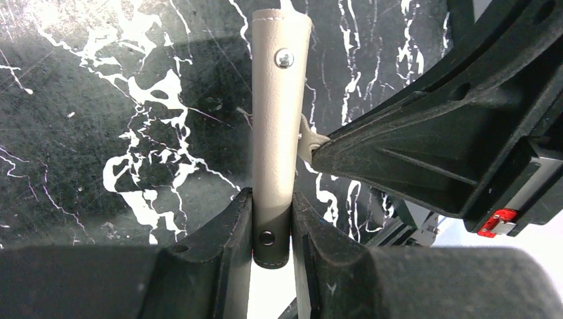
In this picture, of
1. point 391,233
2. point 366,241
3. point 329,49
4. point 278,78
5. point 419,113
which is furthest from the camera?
point 391,233

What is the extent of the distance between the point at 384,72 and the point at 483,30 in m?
0.162

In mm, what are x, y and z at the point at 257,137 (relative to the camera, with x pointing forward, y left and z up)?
(111, 7, 9)

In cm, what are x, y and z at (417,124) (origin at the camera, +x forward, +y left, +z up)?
(13.3, -6.6, 1.8)

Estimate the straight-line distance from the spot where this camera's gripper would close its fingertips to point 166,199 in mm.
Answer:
73

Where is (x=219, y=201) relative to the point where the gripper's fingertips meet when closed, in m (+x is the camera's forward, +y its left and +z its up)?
(0.054, 0.038, -0.010)

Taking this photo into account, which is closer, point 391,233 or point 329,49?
point 329,49

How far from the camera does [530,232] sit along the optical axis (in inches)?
21.25

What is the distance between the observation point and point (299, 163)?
243mm

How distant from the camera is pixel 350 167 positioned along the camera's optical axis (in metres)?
0.159

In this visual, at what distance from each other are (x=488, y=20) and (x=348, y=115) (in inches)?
5.80

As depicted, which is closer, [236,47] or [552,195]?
[552,195]

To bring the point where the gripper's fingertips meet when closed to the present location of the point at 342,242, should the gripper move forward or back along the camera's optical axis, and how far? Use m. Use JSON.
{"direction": "back", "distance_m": 0.068}

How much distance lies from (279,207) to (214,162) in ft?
0.287

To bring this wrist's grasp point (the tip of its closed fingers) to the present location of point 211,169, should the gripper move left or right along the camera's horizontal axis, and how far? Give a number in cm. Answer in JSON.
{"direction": "left", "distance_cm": 4.1}

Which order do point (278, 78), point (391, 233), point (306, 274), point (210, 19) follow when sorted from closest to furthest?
point (306, 274) → point (278, 78) → point (210, 19) → point (391, 233)

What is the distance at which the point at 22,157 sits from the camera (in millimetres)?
131

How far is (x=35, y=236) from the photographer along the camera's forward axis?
14.2 cm

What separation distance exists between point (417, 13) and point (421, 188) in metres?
0.223

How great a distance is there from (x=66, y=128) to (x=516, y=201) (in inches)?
8.09

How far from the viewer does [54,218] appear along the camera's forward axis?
0.145 metres

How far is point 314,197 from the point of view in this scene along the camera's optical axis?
26.7 cm

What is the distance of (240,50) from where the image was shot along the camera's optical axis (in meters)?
0.181

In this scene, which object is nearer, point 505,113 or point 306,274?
point 306,274

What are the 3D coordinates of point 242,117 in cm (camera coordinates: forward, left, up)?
(19.6, 2.3, 3.0)

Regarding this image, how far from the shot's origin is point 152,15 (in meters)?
0.147

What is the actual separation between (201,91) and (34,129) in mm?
83
